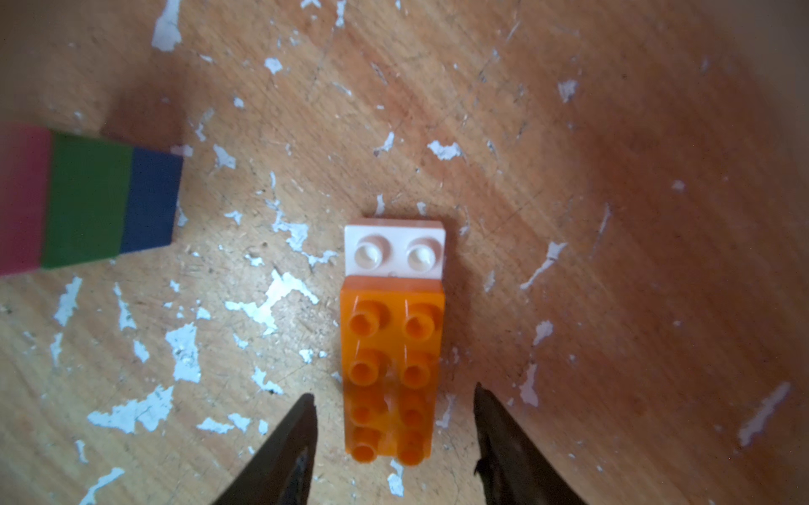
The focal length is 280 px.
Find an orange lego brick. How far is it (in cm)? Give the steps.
Position in the image: (392, 311)
Edge pixels: (385, 455), (393, 277)
Size in pixels = √((393 - 385)² + (455 - 277)²) = 178 px
Real size ≈ 5.9 cm
Distance from the camera = focal length × real size / size in pixels = 280 × 5.9 / 178 = 9.3 cm
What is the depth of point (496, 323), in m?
0.107
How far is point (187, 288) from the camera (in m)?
0.109
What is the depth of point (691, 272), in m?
0.103
